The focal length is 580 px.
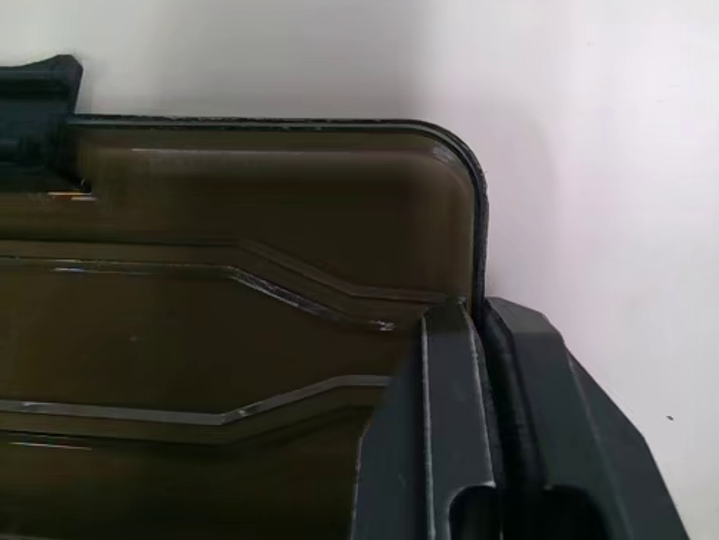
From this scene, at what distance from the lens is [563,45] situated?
11.6 centimetres

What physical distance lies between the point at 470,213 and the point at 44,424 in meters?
0.09

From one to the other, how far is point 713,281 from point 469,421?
0.07 meters

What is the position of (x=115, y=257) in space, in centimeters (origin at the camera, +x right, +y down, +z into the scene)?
(-4.6, -0.2, 11.2)

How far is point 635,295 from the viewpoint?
0.11 metres

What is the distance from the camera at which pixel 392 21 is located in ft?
0.40

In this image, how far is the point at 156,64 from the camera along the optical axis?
0.13 meters

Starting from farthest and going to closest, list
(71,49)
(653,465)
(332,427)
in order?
(71,49) → (332,427) → (653,465)

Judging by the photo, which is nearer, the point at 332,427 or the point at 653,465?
the point at 653,465

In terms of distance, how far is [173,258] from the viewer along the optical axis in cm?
11.0

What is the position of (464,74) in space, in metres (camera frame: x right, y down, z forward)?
(0.021, -0.039, 0.117)

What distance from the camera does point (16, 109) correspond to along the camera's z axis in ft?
0.41

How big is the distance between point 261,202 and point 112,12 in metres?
0.06

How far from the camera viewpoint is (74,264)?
11.3cm

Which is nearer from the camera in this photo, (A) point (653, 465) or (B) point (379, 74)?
(A) point (653, 465)

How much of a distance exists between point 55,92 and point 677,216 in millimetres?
128

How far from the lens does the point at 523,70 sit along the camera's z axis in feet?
0.38

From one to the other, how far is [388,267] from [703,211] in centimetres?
6.2

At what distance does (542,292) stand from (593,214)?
0.02 metres

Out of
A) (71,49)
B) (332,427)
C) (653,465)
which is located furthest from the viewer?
(71,49)

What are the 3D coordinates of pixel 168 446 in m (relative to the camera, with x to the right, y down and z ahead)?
(-0.033, 0.031, 0.102)

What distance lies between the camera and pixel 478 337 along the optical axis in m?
0.08
